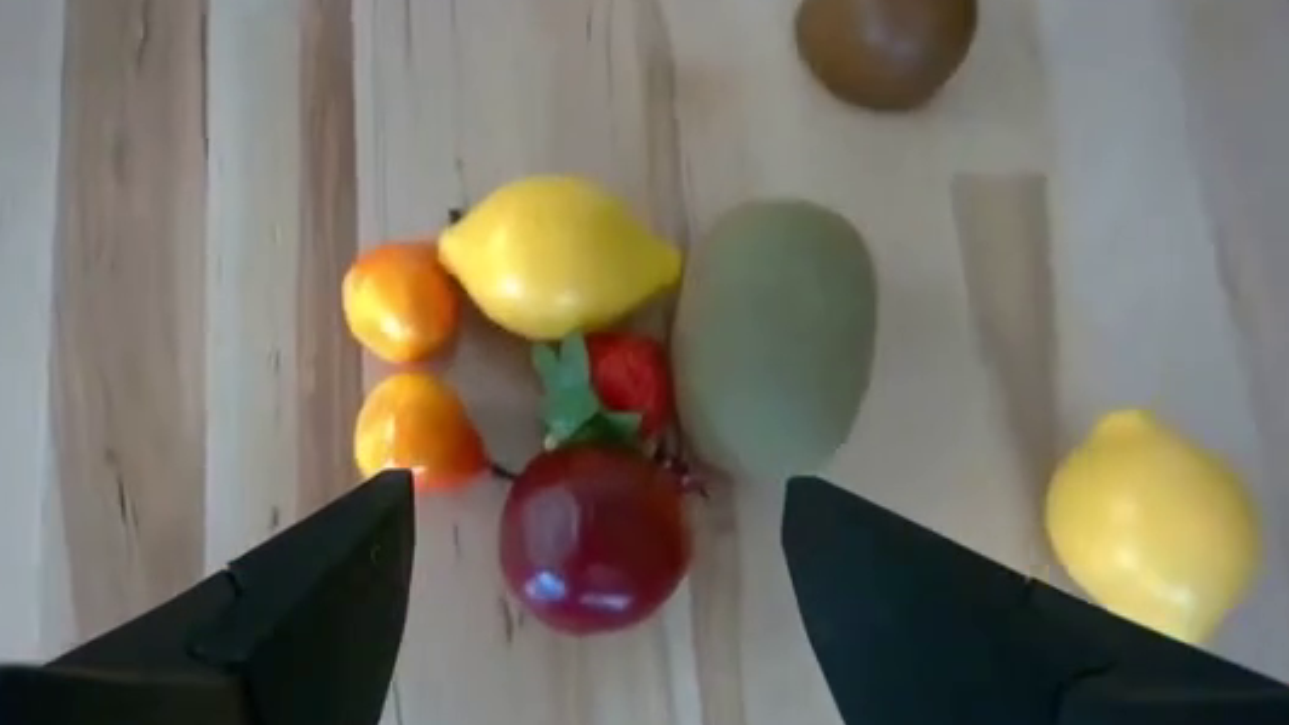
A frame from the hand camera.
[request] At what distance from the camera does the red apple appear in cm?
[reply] Around 17.6 cm.
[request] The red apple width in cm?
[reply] My estimate is 4.4 cm.
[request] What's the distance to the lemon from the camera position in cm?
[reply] 19.3 cm.
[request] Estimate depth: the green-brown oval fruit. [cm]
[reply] Close to 18.3 cm.
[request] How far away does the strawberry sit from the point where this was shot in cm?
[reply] Depth: 19.6 cm.
